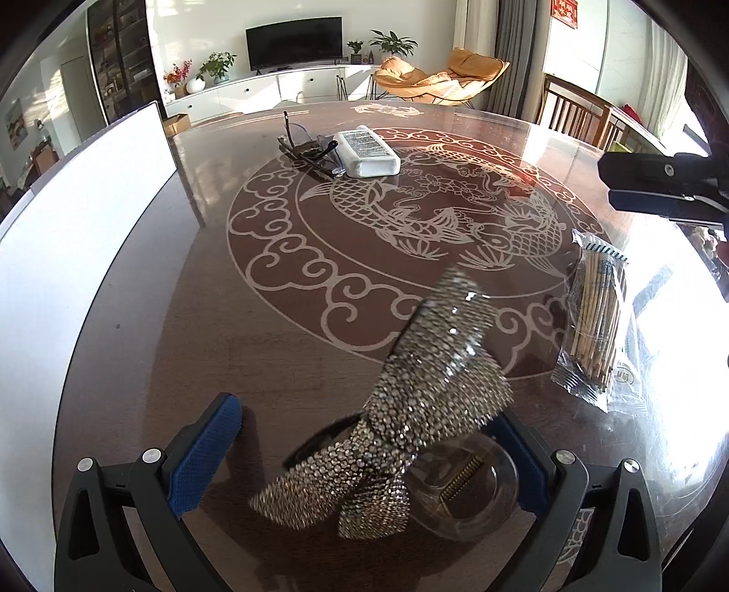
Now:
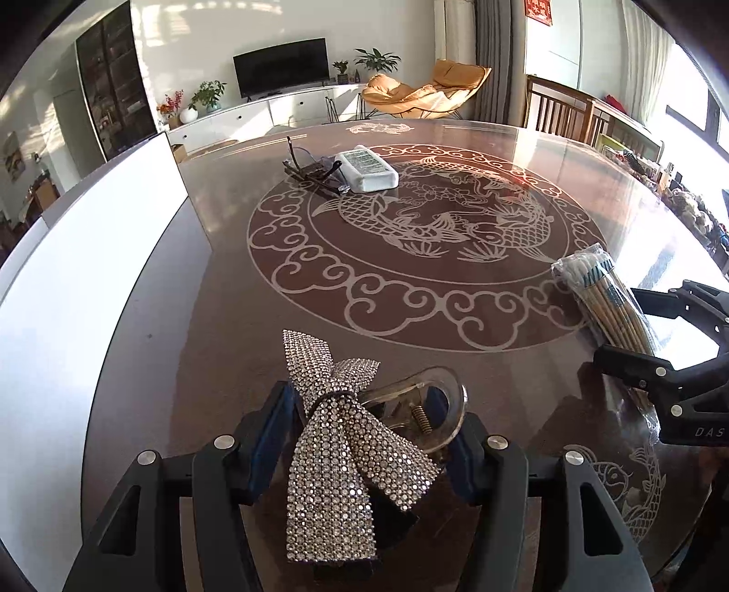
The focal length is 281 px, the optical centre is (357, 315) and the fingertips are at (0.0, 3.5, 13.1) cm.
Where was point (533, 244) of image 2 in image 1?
[542, 253]
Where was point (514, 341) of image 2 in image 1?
[512, 368]
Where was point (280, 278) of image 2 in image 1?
[255, 271]
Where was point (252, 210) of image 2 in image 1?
[237, 189]
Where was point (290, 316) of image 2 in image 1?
[260, 317]
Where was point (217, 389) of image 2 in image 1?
[179, 394]
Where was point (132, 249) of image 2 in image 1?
[111, 227]
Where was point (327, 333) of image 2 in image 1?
[298, 342]
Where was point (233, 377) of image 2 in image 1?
[196, 383]
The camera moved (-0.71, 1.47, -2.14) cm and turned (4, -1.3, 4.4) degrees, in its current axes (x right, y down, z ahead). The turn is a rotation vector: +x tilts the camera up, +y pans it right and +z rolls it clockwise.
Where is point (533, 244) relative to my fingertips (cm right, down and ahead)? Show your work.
In image 1: (542, 253)
Lens distortion: noticeable, but triangulation still works here
Without the rotation = (542, 253) rotated by (-4, 1.3, -4.4) degrees = (544, 258)
Shift in y = 258 - 244 = 14 px
Pixels from centre = 258 - 315 = -57 px
Depth = (focal length * move down - pixels from centre * move ahead) / shift = (281 * 1.47 - (-57) * (-2.14)) / 14 = (413.07 - 121.98) / 14 = 291.09 / 14 = 20.8 cm
Right of the camera: about 15.6 cm
Down from the camera: about -6.3 cm
From the fingertips = (right, down, depth) - fingertips = (15.6, -6.3, 20.8) - (0.0, 3.5, 13.1) = (15.6, -9.8, 7.7) cm
Between the fingers? no
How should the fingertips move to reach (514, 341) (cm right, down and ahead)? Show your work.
In image 1: (512, 368)
Lens distortion: noticeable, but triangulation still works here
Without the rotation = (512, 368) rotated by (-4, 1.3, -4.4) degrees = (527, 377)
Shift in y = 377 - 341 = 36 px
Pixels from centre = 377 - 315 = 62 px
Depth = (focal length * move down - pixels from centre * move ahead) / shift = (281 * 1.47 - 62 * (-2.14)) / 36 = (413.07 - (-132.68)) / 36 = 545.75 / 36 = 15.2 cm
Right of the camera: about 9.6 cm
Down from the camera: about 1.6 cm
From the fingertips = (right, down, depth) - fingertips = (9.6, 1.6, 15.2) - (0.0, 3.5, 13.1) = (9.6, -1.9, 2.1) cm
Between the fingers? no
